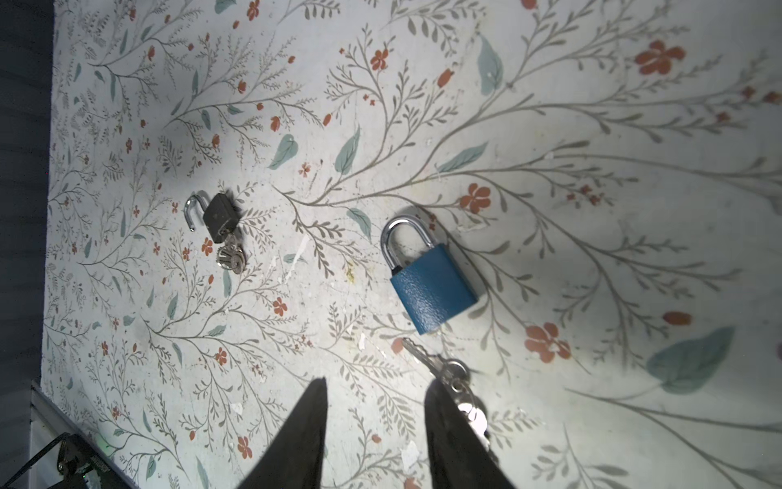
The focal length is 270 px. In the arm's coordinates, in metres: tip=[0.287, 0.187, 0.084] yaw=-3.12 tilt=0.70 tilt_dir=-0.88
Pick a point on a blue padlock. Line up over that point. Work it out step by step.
Blue padlock: pixel (436, 294)
Where the gripper would land: (433, 338)
Error right in the picture ≈ 0.007 m
Error up in the picture ≈ 0.026 m
Picture right, in the arm's axes = (cos(yaw), sin(yaw)) = (cos(-3.12), sin(-3.12)) = (-1.000, -0.022)
Picture up, in the arm's axes = (-sin(yaw), cos(yaw)) = (0.022, -1.000)
Move = error right × picture right + error up × picture up = 0.007 × (-1.000, -0.022) + 0.026 × (0.022, -1.000) = (-0.006, -0.026) m
Goal = tip + move = (0.287, 0.187) + (-0.006, -0.026) = (0.281, 0.161) m
Length of the move = √((-0.006)² + (-0.026)²) = 0.027 m
Lined up before moving (within 0.02 m)? 0.027 ≥ 0.02, so no
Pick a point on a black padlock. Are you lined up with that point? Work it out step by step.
Black padlock: pixel (221, 218)
Where the gripper would land: (433, 338)
Error right in the picture ≈ -0.177 m
Error up in the picture ≈ 0.077 m
Picture right, in the arm's axes = (cos(yaw), sin(yaw)) = (cos(-3.12), sin(-3.12)) = (-1.000, -0.022)
Picture up, in the arm's axes = (-sin(yaw), cos(yaw)) = (0.022, -1.000)
Move = error right × picture right + error up × picture up = -0.177 × (-1.000, -0.022) + 0.077 × (0.022, -1.000) = (0.179, -0.073) m
Goal = tip + move = (0.287, 0.187) + (0.179, -0.073) = (0.466, 0.114) m
Length of the move = √(0.179² + (-0.073)²) = 0.193 m
Lined up (within 0.02 m)? 0.193 ≥ 0.02, so no
